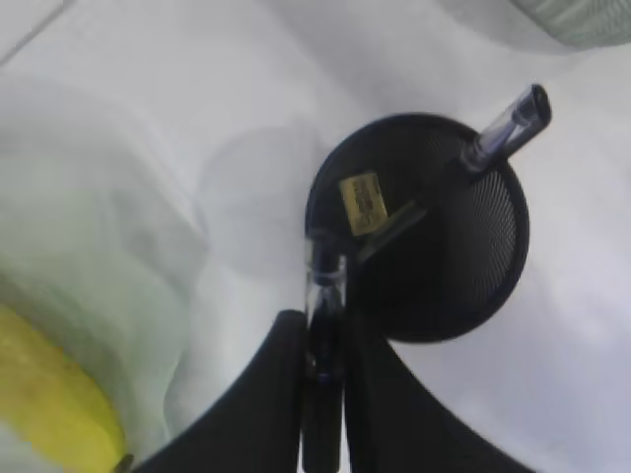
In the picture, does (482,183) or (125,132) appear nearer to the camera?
(482,183)

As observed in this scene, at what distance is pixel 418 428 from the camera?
0.234 feet

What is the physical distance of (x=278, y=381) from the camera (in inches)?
3.37

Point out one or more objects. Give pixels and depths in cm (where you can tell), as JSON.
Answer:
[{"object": "pen", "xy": [324, 271], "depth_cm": 10.6}, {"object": "holder", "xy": [435, 256]}, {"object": "eraser", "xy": [363, 201], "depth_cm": 26.4}]

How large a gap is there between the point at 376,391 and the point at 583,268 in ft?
0.820

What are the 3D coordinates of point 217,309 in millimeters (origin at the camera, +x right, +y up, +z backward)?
(-56, -51, -276)

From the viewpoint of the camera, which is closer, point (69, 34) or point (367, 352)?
point (367, 352)

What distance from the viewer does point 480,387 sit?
0.279 m

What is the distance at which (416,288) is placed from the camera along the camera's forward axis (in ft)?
0.827

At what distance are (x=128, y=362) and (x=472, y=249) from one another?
18.9 centimetres

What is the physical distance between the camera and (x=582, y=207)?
0.944 ft

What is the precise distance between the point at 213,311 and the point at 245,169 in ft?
0.274

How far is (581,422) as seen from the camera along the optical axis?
27.9cm

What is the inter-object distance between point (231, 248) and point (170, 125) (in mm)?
80

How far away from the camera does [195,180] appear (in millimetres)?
280

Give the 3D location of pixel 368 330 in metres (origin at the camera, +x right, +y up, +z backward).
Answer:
(0.011, -0.024, -0.106)

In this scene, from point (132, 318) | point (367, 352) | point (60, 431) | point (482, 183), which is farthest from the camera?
point (132, 318)

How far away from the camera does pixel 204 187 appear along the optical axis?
0.280m
